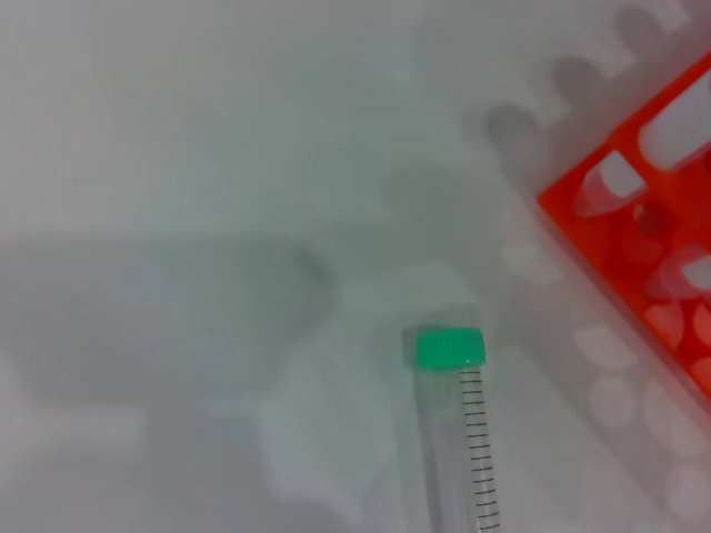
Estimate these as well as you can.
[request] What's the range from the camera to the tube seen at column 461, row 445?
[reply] Roughly 215 mm
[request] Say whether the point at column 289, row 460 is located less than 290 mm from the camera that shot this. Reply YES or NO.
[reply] YES
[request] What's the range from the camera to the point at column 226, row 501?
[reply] Roughly 198 mm
